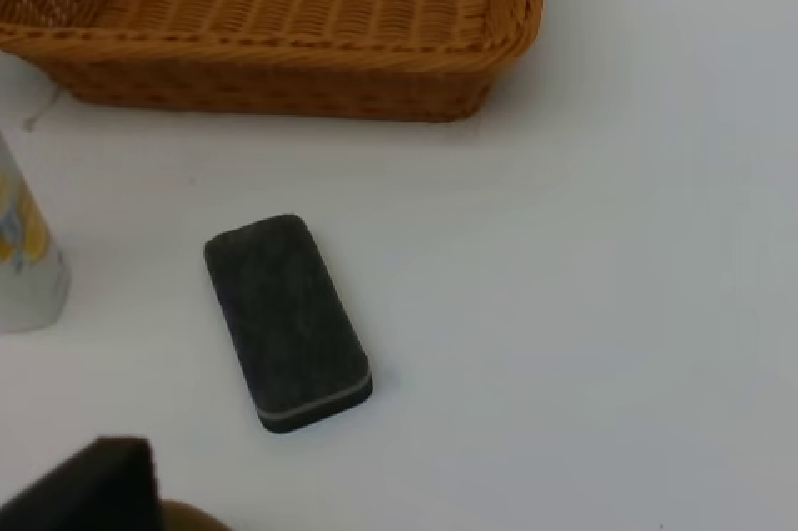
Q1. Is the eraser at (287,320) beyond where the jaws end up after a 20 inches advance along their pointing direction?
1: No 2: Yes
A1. 1

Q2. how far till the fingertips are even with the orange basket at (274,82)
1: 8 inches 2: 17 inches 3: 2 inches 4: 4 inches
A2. 2

